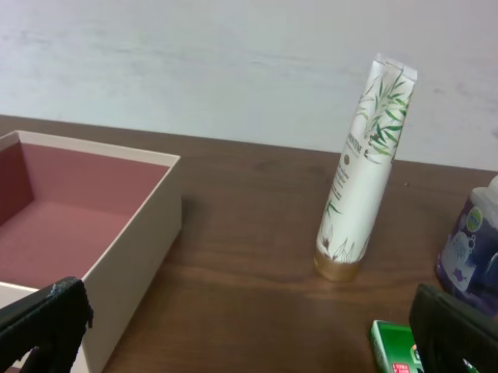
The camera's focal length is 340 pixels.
(1) If the blue pump bottle at x=494, y=236 is towed to the right on screen, is it being pulled toward the white tube at x=366, y=170?
Solution: no
(2) The blue pump bottle at x=494, y=236 lands on which side, left or right, if the image is flipped top-to-bottom?
Solution: right
